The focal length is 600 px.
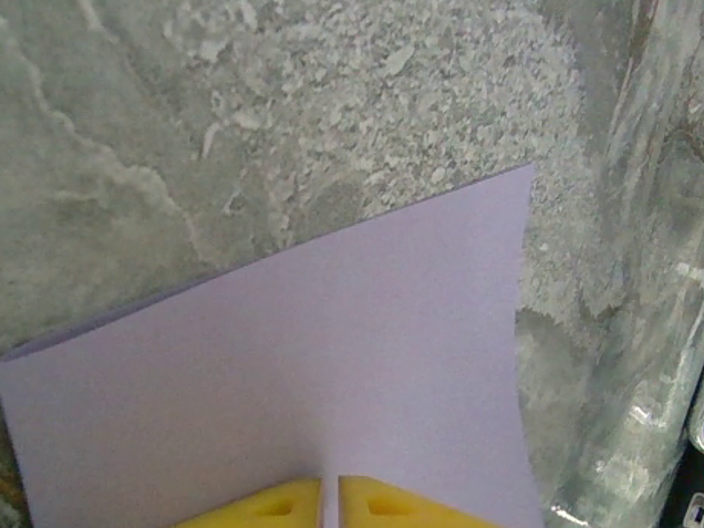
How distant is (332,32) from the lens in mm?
71

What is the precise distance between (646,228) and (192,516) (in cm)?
16.3

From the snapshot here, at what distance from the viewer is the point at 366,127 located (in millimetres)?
79

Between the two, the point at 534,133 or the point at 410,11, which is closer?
the point at 410,11

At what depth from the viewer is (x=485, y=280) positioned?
115 mm

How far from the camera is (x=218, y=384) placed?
0.231 feet

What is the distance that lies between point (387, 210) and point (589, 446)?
0.162 metres

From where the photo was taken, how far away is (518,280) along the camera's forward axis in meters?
0.127

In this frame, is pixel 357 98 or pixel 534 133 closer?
pixel 357 98

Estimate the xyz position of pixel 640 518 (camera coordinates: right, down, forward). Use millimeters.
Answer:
(161, 142, 338)

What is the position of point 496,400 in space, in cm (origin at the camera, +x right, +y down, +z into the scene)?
(3.2, 3.0, 13.2)

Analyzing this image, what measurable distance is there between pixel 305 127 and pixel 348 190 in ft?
0.039

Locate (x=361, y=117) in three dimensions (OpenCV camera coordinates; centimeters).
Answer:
(0.1, -1.9, 7.8)

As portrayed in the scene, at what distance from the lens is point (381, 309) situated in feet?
0.300

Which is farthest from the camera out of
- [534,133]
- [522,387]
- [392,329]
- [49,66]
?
[522,387]

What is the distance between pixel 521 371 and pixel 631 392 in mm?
114

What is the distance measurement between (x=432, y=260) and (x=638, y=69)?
0.278ft

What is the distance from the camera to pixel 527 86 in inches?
4.26

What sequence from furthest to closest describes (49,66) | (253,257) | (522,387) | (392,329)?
(522,387) → (392,329) → (253,257) → (49,66)

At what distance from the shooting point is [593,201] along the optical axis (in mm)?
147

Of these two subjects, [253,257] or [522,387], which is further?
[522,387]

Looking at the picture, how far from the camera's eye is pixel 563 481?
0.198 m

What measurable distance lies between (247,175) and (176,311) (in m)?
0.017
